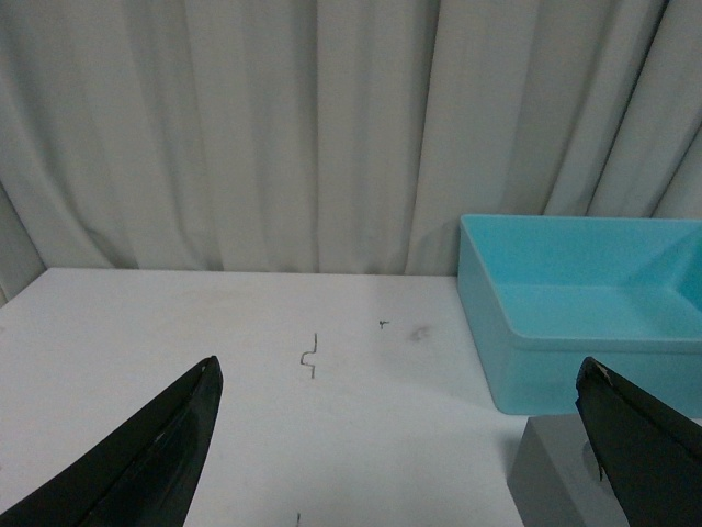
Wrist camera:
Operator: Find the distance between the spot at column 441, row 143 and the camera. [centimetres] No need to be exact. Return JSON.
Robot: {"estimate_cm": 49}
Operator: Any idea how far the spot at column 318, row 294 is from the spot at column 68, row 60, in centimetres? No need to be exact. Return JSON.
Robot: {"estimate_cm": 38}
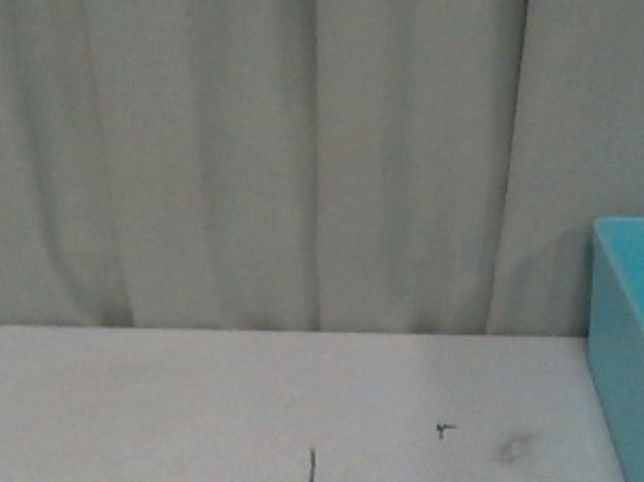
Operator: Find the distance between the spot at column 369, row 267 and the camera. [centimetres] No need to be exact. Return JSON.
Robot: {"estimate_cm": 58}
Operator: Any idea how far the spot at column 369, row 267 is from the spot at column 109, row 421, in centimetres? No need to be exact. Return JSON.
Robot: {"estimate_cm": 19}
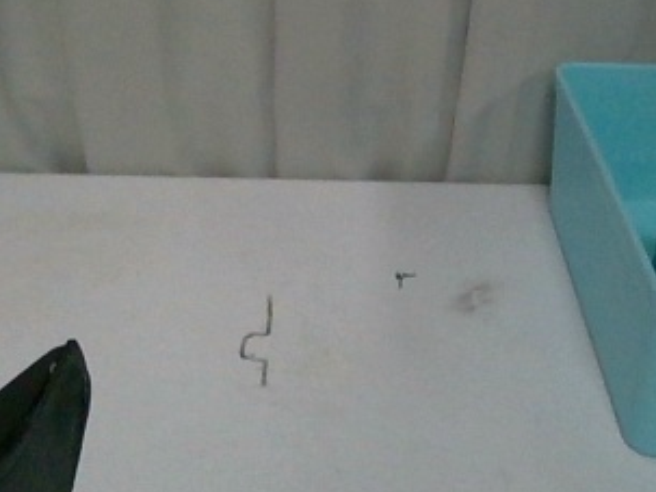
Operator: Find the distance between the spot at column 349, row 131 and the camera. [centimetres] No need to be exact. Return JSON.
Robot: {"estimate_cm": 58}
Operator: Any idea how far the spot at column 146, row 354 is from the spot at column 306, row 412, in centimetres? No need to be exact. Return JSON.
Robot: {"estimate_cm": 10}
